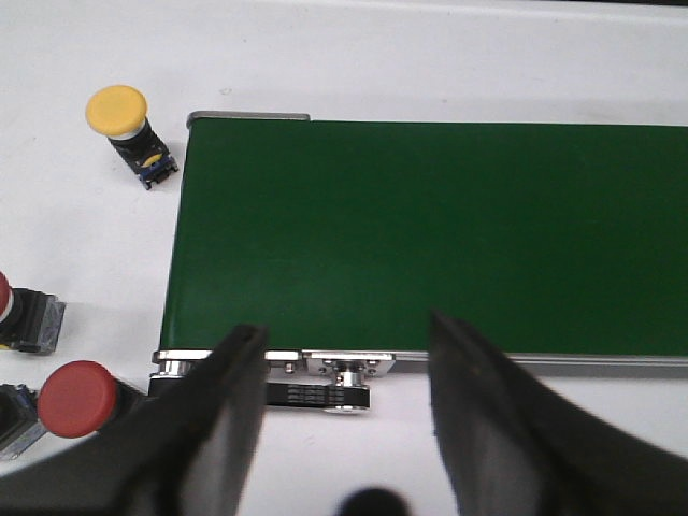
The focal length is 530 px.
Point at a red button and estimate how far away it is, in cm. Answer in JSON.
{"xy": [77, 398], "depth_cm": 27.0}
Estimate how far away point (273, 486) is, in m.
0.325
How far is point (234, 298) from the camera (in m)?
0.297
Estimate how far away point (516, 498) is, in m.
0.077
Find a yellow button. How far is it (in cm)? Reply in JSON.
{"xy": [115, 112], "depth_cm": 33.7}
